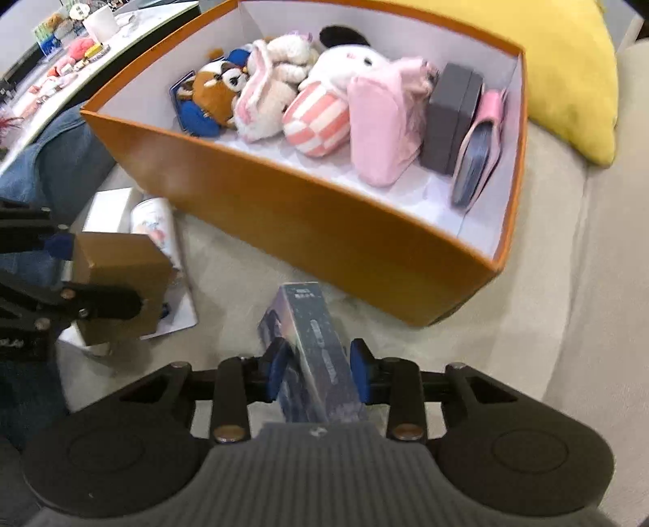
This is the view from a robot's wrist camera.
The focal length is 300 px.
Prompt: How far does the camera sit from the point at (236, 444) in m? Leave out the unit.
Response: 0.051

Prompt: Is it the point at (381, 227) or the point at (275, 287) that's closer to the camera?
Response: point at (381, 227)

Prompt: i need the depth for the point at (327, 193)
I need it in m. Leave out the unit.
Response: 0.108

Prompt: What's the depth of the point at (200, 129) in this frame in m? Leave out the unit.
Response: 0.253

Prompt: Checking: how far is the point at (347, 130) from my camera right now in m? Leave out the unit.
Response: 0.220

